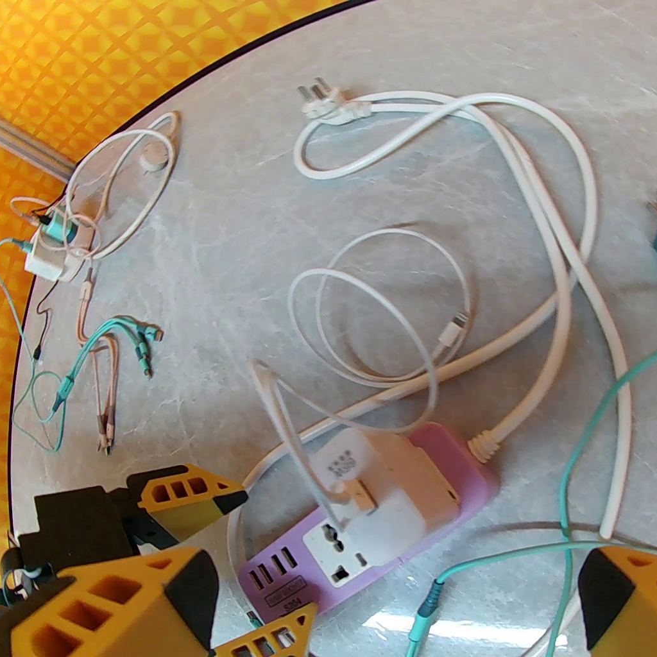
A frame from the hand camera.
[request] Which direction, left or right as seen in the image, should the loose plug located at <323, 103> be nudged to get it farther from the strip located at <451, 462>?
[reply] left
[request] If this photo were turned upside down, would the loose plug located at <323, 103> show up to the right or left of the strip located at <451, 462>?
[reply] right
[request] If pixels are streamed from the bottom row upward, does the strip located at <451, 462> arrive before the loose plug located at <323, 103>?
[reply] yes
